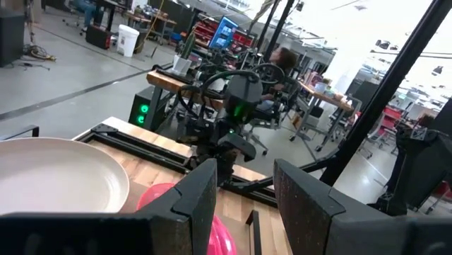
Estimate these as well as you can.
1. Report the horizontal and vertical correction that brings the gripper in line with the white plate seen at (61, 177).
1. 263 millimetres left, 130 millimetres up 2. 263 millimetres right, 130 millimetres up 3. 263 millimetres left, 130 millimetres down 4. 263 millimetres right, 130 millimetres down
3
2. Give the along-axis distance from the fingertip plane to the white plate.
1. 200 millimetres 2. 331 millimetres
1
